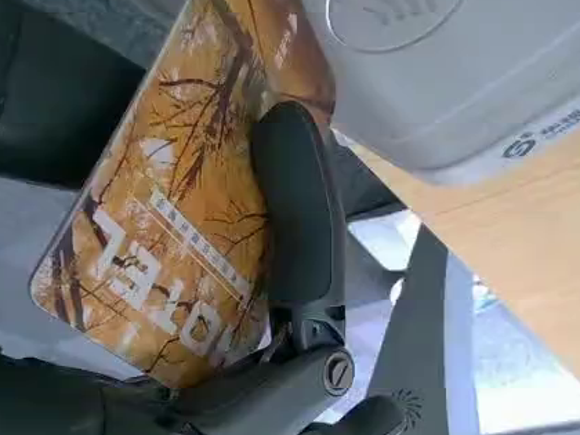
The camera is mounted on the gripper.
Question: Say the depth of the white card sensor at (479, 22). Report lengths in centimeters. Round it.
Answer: ~13 cm

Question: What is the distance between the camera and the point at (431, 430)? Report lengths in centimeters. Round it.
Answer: ~123 cm

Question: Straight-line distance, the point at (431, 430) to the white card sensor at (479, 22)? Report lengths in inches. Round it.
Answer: ~48 in

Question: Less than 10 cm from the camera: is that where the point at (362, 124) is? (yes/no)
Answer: No

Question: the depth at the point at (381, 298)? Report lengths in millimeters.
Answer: ~1990 mm

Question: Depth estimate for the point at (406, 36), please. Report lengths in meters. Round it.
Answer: ~0.13 m

